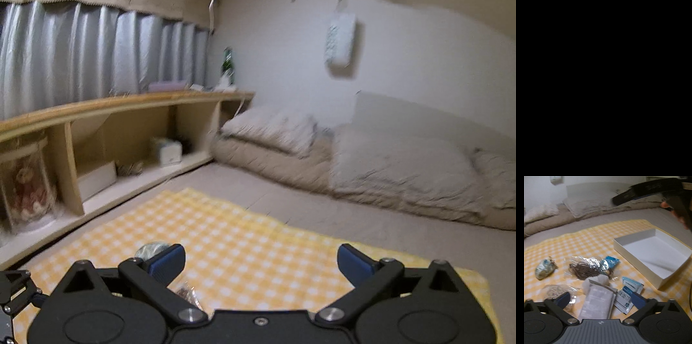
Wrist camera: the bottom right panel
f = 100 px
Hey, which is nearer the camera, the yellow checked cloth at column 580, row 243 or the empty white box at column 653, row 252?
Between the yellow checked cloth at column 580, row 243 and the empty white box at column 653, row 252, the one that comes first in depth is the empty white box.
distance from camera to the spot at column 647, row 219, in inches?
The spot at column 647, row 219 lies at roughly 32.3 in from the camera.
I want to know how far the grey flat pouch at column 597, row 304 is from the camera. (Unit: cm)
Looking through the camera, the grey flat pouch at column 597, row 304 is about 20.3 cm away.
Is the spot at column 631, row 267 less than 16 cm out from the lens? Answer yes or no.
No
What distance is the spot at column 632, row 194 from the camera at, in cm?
The range from the camera to the spot at column 632, row 194 is 11.2 cm.
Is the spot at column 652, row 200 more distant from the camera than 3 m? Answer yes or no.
No
